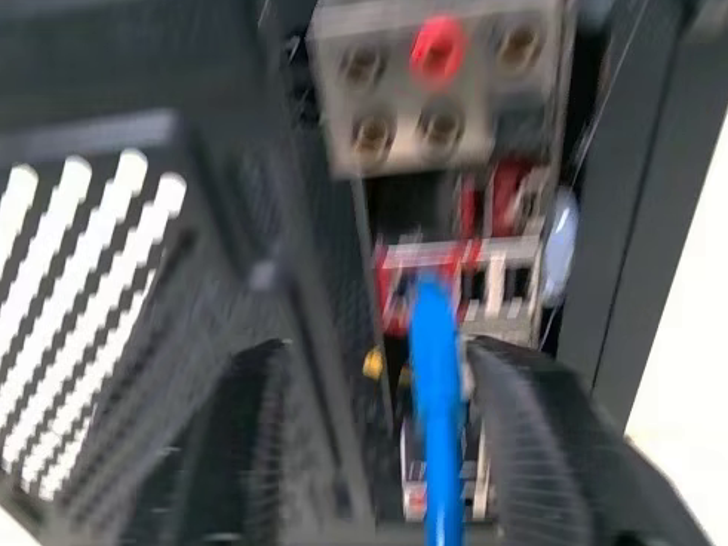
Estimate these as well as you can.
the point at (571, 113) distance from lens (cm) = 10.1
depth at the point at (630, 346) (cm) = 13.4
depth of the point at (524, 291) (cm) = 12.5
the point at (116, 484) ↔ the point at (76, 28) distance (cm) = 13.9
depth of the point at (547, 120) (cm) = 10.2
the point at (116, 484) range from camera (cm) = 17.5
the point at (76, 28) depth from viewpoint (cm) = 8.9
